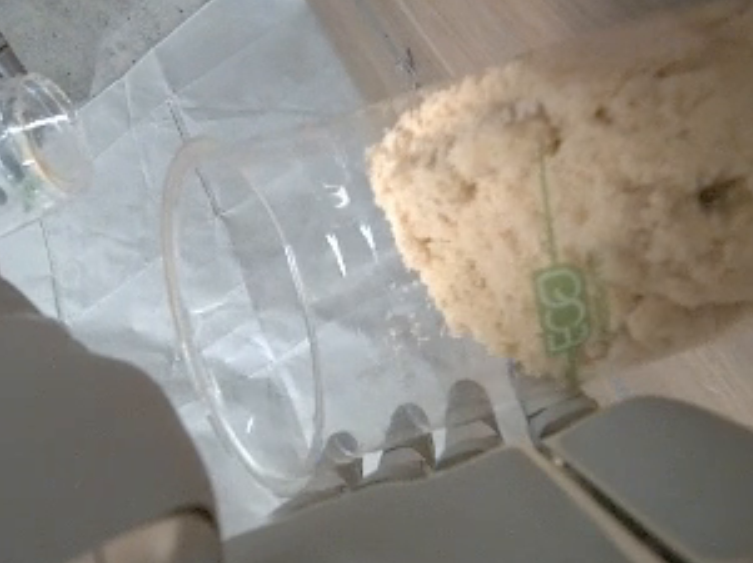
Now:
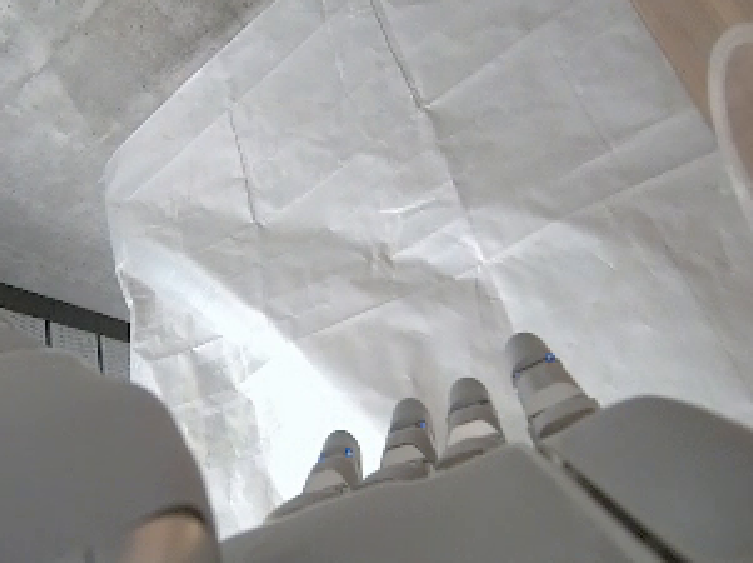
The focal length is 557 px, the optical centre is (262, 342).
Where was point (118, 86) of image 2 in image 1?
out of view
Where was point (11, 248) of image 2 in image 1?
out of view
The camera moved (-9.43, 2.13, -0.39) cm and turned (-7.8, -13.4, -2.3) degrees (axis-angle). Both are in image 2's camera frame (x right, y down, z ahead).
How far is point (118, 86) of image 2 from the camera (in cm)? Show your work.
Match in image 1: out of view, so can't triangulate
Depth by eye ≈ 117.8 cm
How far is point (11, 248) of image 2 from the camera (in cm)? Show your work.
Match in image 1: out of view, so can't triangulate
Depth by eye ≈ 155.4 cm
